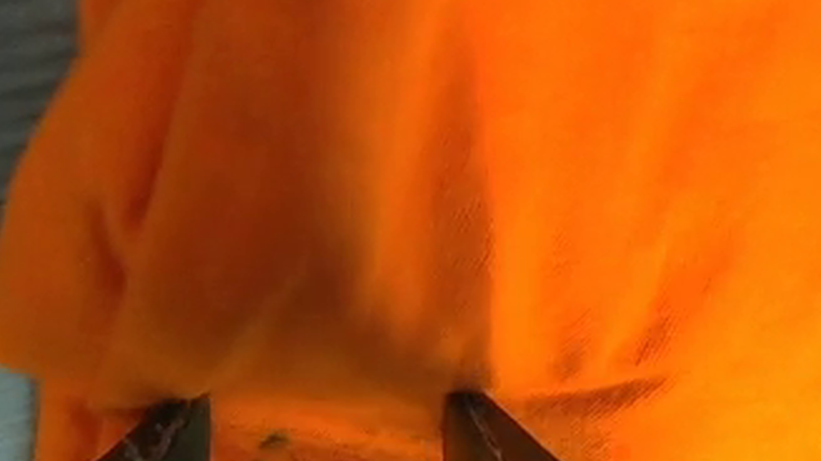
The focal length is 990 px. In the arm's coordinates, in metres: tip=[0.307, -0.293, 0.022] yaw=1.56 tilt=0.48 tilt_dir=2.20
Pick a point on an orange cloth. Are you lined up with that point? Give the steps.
Orange cloth: pixel (637, 58)
Going straight down, the gripper lands at: (330, 403)
Gap right in the picture ≈ 0.045 m
Gap up in the picture ≈ 0.049 m
Picture right, in the arm's axes = (cos(yaw), sin(yaw)) = (cos(1.56), sin(1.56)) = (0.011, 1.000)
Picture up, in the arm's axes = (-sin(yaw), cos(yaw)) = (-1.000, 0.011)
Move = gap right × picture right + gap up × picture up = 0.045 × (0.011, 1.000) + 0.049 × (-1.000, 0.011) = (-0.049, 0.046) m
Goal = tip + move = (0.307, -0.293) + (-0.049, 0.046) = (0.258, -0.247) m
Distance to move = √((-0.049)² + 0.046²) = 0.067 m
Lined up (within 0.02 m)? 0.067 ≥ 0.02, so no
